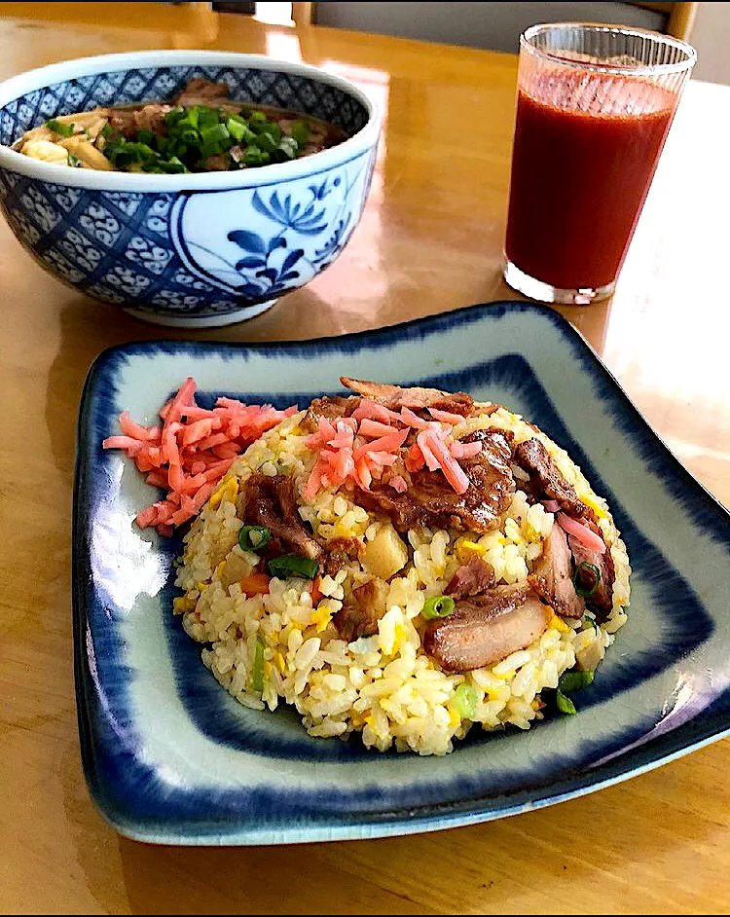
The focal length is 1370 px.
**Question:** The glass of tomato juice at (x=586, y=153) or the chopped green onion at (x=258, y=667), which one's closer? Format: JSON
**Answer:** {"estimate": "chopped green onion"}

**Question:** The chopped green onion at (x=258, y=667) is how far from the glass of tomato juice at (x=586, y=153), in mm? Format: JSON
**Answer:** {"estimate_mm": 274}

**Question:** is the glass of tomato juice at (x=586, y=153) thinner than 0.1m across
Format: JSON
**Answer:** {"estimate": true}

